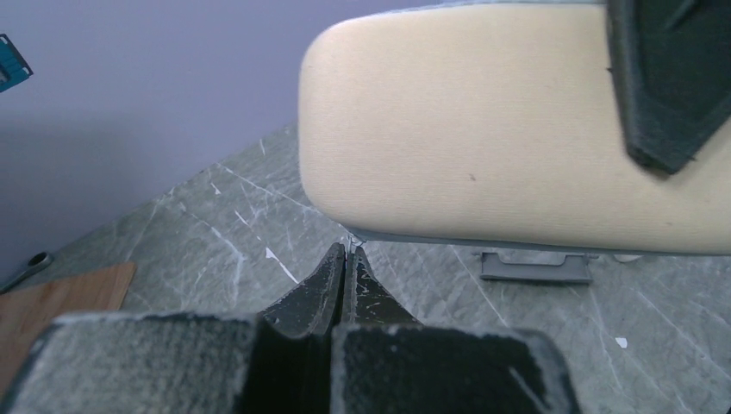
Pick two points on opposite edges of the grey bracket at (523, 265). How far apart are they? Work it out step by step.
True span ≈ 10.2 cm
Endpoints: (481, 264), (586, 268)
Apparent span = √((586 − 481)² + (268 − 264)²) = 105 px
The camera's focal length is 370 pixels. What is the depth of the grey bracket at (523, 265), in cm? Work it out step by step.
Depth = focal length × true span ÷ apparent span = 370 × 10.2 ÷ 105 = 35.9 cm
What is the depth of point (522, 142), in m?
0.100
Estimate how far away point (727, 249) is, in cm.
9.6
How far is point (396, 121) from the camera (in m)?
0.108
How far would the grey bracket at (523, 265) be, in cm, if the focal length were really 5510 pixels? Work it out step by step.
Depth = focal length × true span ÷ apparent span = 5510 × 10.2 ÷ 105 = 535.3 cm
